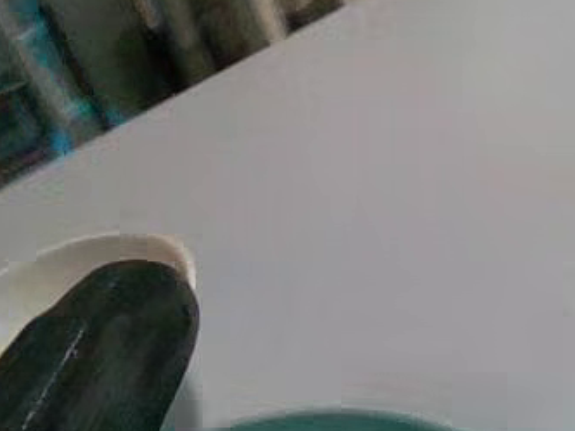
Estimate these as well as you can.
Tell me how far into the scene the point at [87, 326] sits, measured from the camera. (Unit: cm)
Depth: 7.8 centimeters.
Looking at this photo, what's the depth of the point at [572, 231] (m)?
Looks like 0.303 meters.
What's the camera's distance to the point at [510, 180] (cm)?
About 35.4 centimeters.
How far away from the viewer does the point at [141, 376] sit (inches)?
3.3 inches.
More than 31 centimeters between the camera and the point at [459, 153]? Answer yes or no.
yes
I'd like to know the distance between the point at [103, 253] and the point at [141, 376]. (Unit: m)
Around 0.243 meters.
